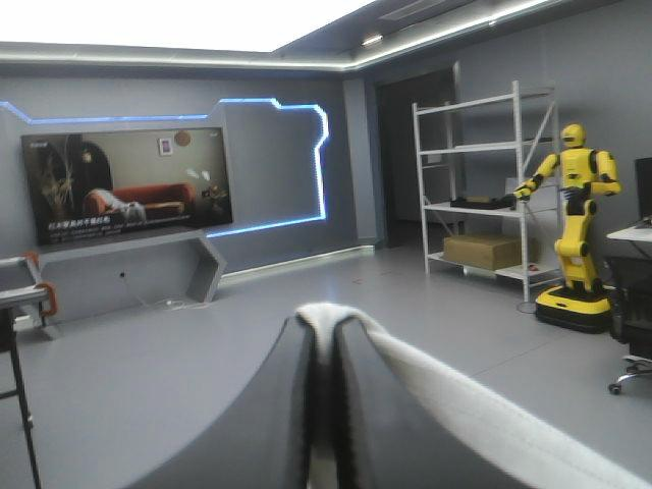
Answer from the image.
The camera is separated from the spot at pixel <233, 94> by 501.9 cm.
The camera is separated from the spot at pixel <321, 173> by 558.0 cm.
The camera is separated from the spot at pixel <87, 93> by 432.3 cm.
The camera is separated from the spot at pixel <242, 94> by 506.7 cm.
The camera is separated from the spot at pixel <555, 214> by 415.2 cm.
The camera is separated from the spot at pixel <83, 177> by 418.2 cm.
